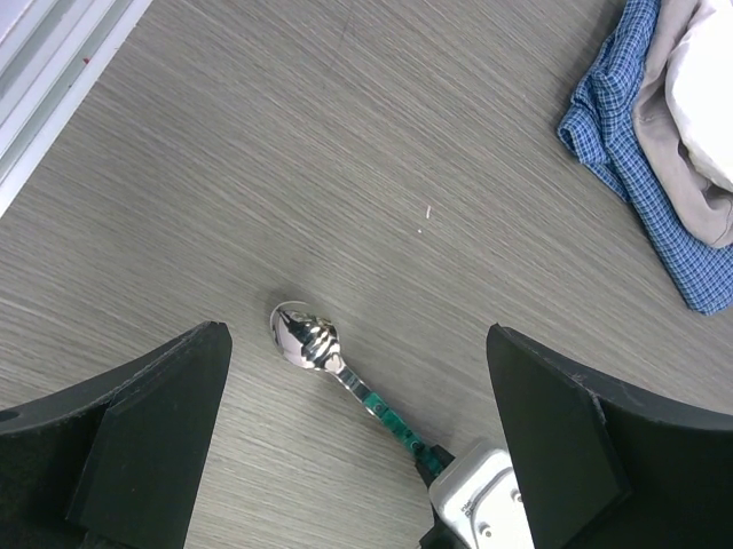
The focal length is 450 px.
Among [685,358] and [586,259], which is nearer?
[586,259]

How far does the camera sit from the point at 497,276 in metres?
0.388

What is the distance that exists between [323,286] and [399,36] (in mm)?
208

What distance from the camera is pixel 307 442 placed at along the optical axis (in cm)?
32.9

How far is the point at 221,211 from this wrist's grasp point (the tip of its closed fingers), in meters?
0.197

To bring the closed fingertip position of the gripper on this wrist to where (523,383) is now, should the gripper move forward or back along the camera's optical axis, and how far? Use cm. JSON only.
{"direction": "back", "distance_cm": 3.4}

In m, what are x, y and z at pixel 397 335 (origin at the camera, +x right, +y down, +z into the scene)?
(0.024, 0.046, 0.355)

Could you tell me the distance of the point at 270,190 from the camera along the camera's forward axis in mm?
320

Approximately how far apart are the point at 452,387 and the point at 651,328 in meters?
0.235

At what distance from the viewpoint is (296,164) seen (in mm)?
327

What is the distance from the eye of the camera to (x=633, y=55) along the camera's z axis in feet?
1.254

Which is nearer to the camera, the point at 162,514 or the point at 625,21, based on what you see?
the point at 162,514

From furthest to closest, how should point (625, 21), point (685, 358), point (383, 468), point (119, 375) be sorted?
point (685, 358) > point (625, 21) > point (383, 468) > point (119, 375)

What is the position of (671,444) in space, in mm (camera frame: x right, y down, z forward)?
(42, 23, 61)

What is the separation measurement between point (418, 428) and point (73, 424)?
1.050ft

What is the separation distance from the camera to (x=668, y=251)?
17.28 inches

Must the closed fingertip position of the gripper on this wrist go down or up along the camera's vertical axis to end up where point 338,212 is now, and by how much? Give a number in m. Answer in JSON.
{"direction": "up", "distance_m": 0.067}

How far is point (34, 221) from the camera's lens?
27.0 cm

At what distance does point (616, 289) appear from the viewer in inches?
17.18

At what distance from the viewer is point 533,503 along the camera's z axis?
0.363ft

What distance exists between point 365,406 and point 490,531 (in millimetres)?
153

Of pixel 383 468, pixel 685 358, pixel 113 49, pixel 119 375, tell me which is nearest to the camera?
pixel 119 375

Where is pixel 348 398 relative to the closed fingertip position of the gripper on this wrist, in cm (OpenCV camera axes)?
(-1.1, 7.4, 19.1)

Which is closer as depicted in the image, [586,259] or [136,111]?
[136,111]

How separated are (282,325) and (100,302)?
0.115 m

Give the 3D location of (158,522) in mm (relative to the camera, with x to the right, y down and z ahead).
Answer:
(-46, 54, 98)

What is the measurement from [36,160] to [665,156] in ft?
1.595
